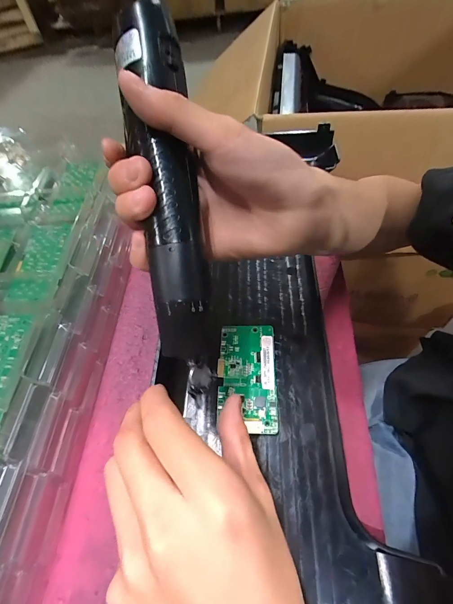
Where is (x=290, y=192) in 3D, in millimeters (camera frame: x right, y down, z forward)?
(36, -63, 181)

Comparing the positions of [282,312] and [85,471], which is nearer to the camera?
[85,471]

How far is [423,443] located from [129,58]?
455 millimetres

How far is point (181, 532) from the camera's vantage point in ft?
0.38

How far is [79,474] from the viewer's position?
248mm

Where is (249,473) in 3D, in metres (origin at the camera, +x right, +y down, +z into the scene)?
(0.012, 0.090, 0.167)

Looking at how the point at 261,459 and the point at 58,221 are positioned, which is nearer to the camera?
the point at 261,459

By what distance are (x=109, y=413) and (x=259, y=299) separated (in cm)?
17.1

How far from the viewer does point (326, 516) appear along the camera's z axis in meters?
0.22

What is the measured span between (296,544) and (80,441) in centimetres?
17.9

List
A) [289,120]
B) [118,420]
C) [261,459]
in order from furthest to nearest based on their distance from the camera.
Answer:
1. [289,120]
2. [118,420]
3. [261,459]

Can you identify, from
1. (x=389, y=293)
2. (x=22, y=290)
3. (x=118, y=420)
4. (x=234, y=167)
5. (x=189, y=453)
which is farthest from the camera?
(x=389, y=293)

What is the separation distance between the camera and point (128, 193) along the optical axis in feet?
0.56

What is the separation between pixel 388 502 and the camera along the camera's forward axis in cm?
36.3

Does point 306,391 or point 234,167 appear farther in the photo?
point 306,391

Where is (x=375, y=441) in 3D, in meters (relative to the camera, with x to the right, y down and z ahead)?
(0.197, 0.185, 0.419)

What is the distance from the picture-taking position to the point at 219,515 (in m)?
0.12

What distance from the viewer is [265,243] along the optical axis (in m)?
0.20

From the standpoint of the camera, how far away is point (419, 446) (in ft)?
1.22

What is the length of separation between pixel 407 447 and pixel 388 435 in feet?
0.08

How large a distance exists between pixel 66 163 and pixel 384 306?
76.8 centimetres

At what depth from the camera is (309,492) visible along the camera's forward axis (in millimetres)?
224

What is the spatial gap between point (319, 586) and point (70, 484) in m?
0.19
